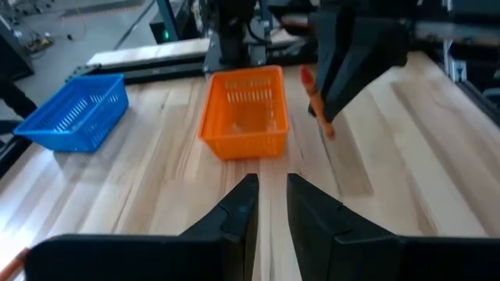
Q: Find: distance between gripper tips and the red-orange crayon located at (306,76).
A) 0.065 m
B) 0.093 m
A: B)
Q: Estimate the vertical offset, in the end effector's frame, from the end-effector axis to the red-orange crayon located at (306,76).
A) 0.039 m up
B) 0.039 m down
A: A)
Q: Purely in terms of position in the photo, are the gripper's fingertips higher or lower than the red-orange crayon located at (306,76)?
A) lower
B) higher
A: A)
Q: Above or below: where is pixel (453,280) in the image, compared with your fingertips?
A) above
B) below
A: B)
